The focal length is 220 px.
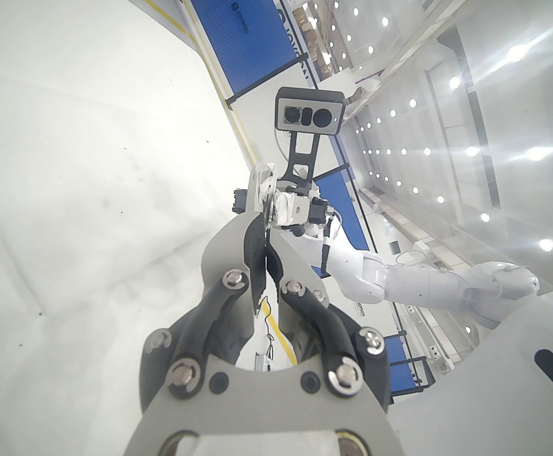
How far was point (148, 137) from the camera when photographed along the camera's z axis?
0.321 m

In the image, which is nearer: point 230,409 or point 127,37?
point 230,409

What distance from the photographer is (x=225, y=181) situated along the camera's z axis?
0.536 meters

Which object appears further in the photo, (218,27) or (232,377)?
(218,27)

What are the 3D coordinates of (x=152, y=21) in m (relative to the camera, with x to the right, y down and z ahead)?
(-0.263, -0.440, 0.434)

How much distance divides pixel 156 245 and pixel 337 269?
1.235 ft

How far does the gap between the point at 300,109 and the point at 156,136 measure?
231mm

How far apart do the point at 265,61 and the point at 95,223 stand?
3315 millimetres

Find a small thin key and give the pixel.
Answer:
(266, 216)

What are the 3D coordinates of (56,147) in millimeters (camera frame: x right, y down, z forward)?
(-210, -78, 193)

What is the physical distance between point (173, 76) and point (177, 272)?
0.420 metres

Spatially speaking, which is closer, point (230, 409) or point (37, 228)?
point (230, 409)

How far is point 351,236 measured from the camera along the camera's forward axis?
11.208 ft

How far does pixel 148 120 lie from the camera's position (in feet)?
1.083

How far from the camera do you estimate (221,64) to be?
287.0 cm

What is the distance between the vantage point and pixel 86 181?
21.2 cm

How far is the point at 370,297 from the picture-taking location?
527mm

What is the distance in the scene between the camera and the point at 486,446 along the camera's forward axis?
228 millimetres
